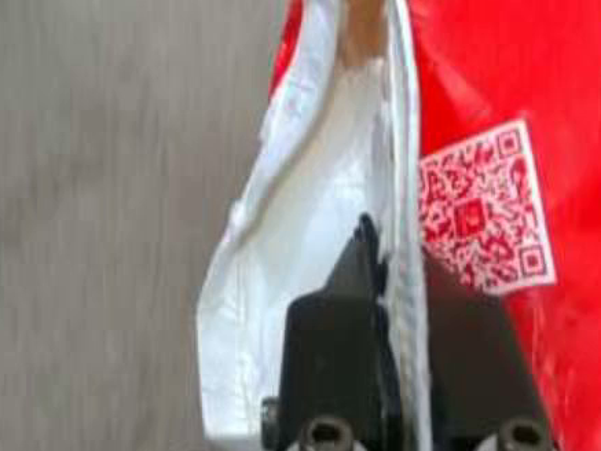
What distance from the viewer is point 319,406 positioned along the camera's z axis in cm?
9.8

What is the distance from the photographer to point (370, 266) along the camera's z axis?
0.417 feet

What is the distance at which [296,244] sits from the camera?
156 millimetres

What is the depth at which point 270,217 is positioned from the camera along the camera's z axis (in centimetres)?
16.1

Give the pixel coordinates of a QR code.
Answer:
[483,205]

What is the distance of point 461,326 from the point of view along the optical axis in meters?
0.110

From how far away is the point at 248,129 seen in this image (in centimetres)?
23.7
